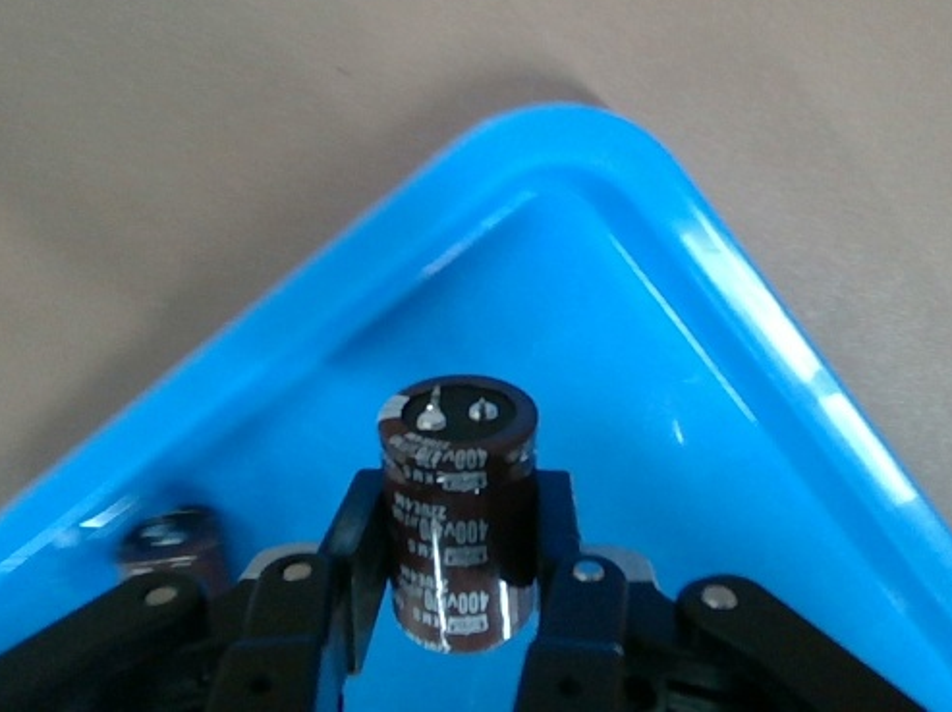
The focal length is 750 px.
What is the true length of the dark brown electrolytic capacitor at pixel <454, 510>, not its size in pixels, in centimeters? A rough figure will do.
Best guess, 5 cm.
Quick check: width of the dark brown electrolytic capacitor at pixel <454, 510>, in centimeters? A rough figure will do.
Around 3 cm, I'd say.
